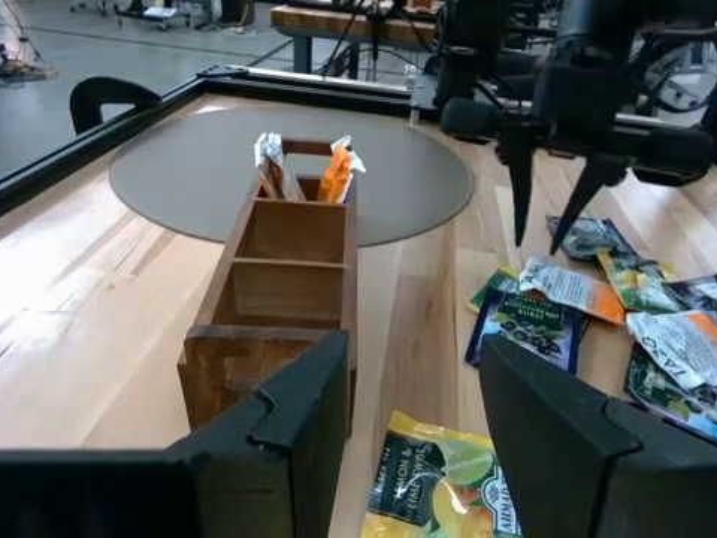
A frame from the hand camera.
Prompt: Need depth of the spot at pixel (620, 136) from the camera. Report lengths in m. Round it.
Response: Somewhere near 0.34 m.

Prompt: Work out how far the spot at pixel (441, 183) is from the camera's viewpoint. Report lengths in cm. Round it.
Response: Depth: 52 cm.

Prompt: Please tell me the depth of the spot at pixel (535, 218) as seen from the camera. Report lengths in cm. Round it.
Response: That's 47 cm.

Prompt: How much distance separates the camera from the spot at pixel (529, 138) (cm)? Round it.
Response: 36 cm.

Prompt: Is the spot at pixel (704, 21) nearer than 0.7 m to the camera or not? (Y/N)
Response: Y

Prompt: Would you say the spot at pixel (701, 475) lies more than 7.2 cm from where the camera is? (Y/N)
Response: N

